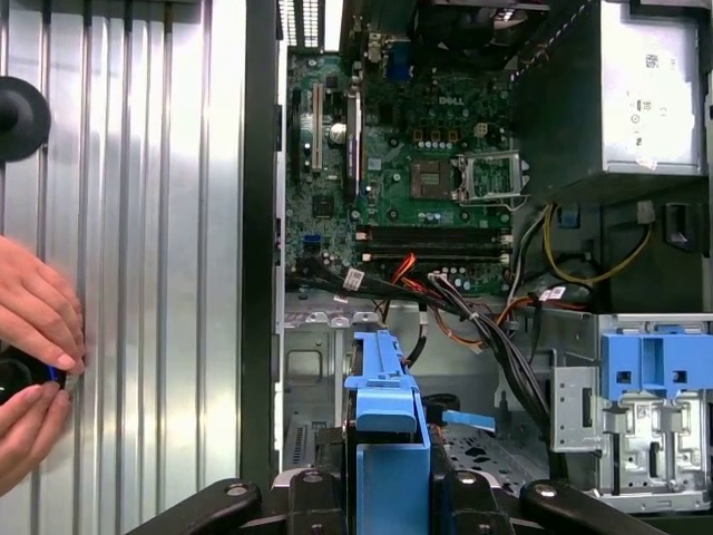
- the surface at (x=505, y=437) distance to camera (millimeters): 458
- viewer distance to the surface at (x=646, y=244) (millimeters): 408
- spatial distance the surface at (x=82, y=112) to the surface at (x=646, y=244) (millimeters): 566
- camera depth of the surface at (x=504, y=324) (millimeters): 439
- the surface at (x=628, y=23) depth estimate (millimeters): 334
- the surface at (x=117, y=137) depth from viewpoint (millimeters): 446
